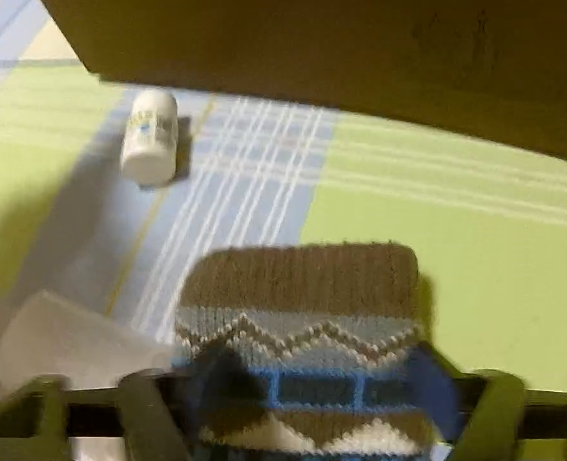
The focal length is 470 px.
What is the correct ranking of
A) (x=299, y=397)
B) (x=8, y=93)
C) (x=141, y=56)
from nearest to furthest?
(x=299, y=397), (x=141, y=56), (x=8, y=93)

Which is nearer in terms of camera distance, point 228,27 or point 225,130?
point 228,27

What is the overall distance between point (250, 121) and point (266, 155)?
0.087ft

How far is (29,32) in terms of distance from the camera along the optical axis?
0.368 metres

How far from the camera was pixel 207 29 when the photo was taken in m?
0.217

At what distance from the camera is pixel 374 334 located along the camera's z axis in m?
0.133

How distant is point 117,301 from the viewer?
0.693 feet

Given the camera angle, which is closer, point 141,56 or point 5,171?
point 141,56

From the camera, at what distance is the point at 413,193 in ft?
0.672

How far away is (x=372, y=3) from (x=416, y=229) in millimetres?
94

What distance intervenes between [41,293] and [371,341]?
175mm

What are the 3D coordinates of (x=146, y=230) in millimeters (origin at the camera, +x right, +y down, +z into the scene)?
(-67, 0, 227)

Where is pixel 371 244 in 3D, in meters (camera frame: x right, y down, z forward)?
(0.028, 0.005, 0.153)

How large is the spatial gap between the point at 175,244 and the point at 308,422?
11.7 cm

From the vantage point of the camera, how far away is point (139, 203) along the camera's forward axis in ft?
0.777

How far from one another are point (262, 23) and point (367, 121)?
70 mm

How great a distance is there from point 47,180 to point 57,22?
0.323ft

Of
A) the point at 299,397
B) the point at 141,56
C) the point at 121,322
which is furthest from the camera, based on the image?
the point at 141,56

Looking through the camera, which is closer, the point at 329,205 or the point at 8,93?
the point at 329,205

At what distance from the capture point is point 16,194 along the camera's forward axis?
0.265 m

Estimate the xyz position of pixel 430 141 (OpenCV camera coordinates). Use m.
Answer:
(0.069, -0.042, 0.216)

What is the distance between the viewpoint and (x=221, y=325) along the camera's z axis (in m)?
0.143

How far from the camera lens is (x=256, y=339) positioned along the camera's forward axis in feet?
0.454
